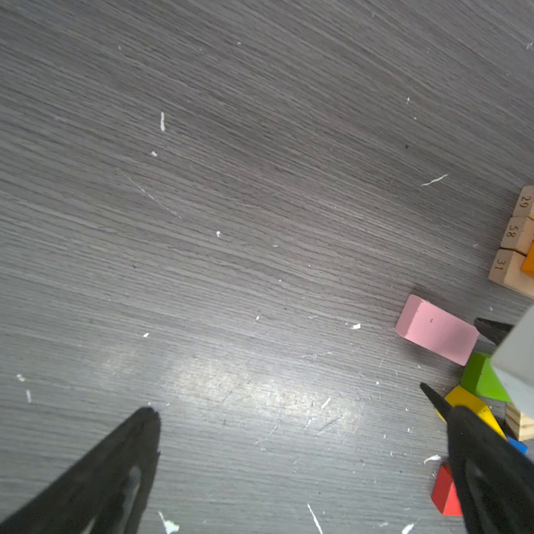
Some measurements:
Would you disagree or agree with calling it a mistake to say the plain cube near (426, 325) is right of the gripper from the camera's view?
a) disagree b) agree
=> a
If this picture were projected onto a screen, which side would the plain cube near (426, 325) be on for the audience in front: left or right?
a) left b) right
=> b
